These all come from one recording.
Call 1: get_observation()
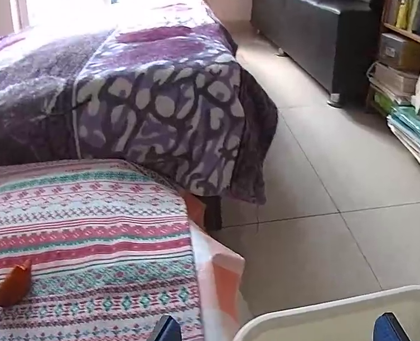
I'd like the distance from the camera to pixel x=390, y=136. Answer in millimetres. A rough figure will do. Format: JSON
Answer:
{"estimate_mm": 1046}
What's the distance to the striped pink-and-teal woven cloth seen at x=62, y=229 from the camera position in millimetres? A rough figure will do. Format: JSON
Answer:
{"estimate_mm": 373}
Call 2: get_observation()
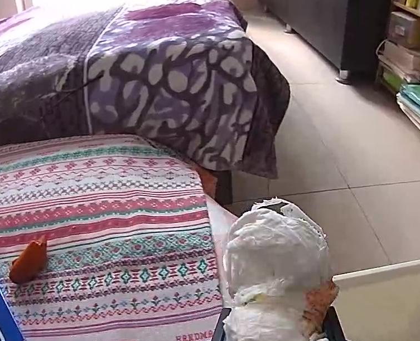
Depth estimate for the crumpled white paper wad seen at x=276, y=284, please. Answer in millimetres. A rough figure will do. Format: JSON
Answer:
{"estimate_mm": 92}
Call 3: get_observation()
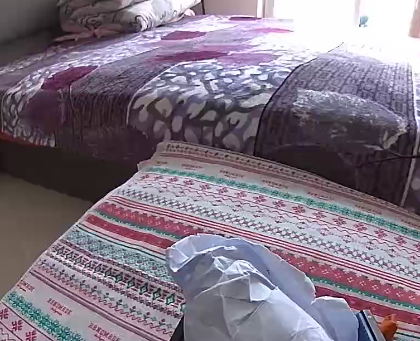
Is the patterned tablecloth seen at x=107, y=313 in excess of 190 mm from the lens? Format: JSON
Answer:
{"estimate": true}
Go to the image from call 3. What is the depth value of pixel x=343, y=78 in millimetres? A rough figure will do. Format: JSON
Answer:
{"estimate_mm": 679}
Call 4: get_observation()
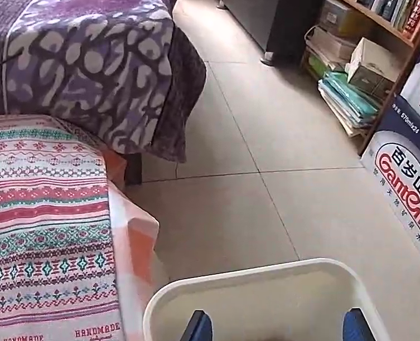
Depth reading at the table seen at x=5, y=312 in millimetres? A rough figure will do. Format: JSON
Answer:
{"estimate_mm": 250}
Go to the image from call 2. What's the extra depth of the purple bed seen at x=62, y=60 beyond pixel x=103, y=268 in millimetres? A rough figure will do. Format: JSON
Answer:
{"estimate_mm": 247}
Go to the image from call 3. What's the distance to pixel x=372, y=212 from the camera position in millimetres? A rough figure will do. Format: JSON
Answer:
{"estimate_mm": 442}
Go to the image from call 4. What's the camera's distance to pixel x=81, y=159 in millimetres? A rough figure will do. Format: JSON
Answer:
{"estimate_mm": 422}
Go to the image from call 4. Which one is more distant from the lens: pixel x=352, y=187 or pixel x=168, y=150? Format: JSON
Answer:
{"estimate": "pixel x=352, y=187"}
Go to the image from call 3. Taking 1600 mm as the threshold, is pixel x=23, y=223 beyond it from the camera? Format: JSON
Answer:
{"estimate": false}
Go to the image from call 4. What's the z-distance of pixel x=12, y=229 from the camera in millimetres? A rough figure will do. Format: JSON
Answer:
{"estimate_mm": 310}
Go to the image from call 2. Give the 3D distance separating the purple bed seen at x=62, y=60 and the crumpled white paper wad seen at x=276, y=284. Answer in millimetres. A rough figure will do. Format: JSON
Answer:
{"estimate_mm": 594}
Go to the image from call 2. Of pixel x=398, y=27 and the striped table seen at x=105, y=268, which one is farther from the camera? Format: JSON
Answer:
{"estimate": "pixel x=398, y=27"}
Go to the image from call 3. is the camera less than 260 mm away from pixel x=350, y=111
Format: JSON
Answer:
{"estimate": false}
